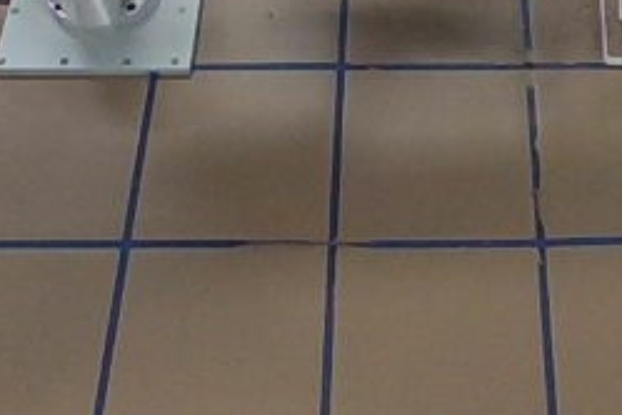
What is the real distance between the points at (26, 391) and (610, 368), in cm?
62.2
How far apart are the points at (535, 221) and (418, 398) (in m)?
0.242
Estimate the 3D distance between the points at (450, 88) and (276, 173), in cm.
24.1
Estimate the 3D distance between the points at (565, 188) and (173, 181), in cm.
46.7
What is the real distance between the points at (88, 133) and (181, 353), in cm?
30.7
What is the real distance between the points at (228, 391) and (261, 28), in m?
0.467
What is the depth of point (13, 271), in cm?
104.6
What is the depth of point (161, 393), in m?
0.979
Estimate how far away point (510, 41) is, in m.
1.192
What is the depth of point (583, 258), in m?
1.049
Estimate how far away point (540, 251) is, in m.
1.052
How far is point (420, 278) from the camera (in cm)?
103.5
